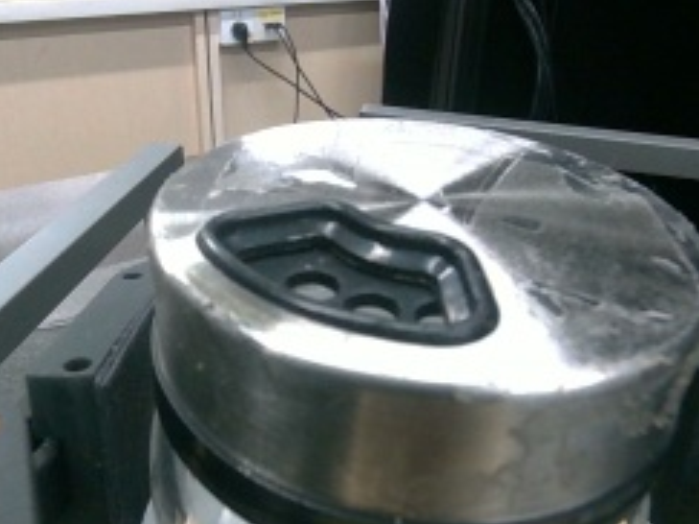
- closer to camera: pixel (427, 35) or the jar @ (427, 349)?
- the jar @ (427, 349)
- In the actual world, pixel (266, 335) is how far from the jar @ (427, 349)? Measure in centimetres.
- 1.5cm
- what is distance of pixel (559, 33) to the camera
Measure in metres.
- 1.096m
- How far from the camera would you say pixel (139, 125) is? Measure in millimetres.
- 1359mm
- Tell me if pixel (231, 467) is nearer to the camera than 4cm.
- no
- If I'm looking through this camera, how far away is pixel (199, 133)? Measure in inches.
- 56.5in
